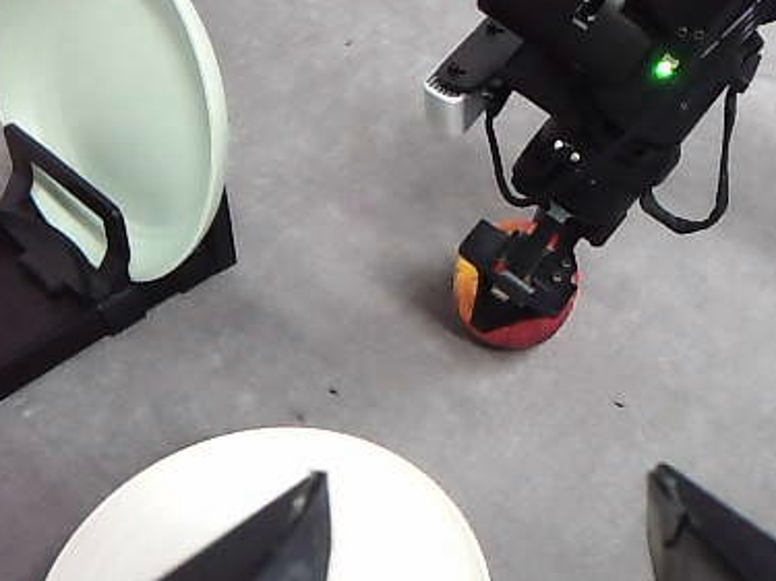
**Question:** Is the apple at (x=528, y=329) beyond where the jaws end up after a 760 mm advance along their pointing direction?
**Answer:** no

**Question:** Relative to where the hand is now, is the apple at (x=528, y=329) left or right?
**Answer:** I'm going with right.

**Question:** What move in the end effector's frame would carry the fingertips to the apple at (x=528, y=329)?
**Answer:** It's 21 mm right, 127 mm down and 383 mm forward in the gripper's frame.

